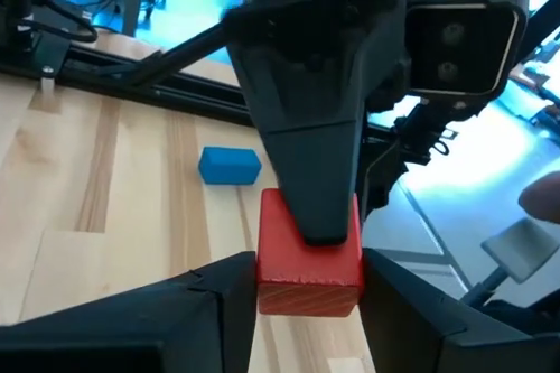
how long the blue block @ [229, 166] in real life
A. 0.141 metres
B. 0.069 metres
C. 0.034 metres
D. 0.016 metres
B
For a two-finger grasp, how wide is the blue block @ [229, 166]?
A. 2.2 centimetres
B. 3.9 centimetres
B
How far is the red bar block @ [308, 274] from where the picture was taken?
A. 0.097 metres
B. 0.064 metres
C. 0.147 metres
A
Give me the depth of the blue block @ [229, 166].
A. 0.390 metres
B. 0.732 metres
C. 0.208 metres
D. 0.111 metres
A
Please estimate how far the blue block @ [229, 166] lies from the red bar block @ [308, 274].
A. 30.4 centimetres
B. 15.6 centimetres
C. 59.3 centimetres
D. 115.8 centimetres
A
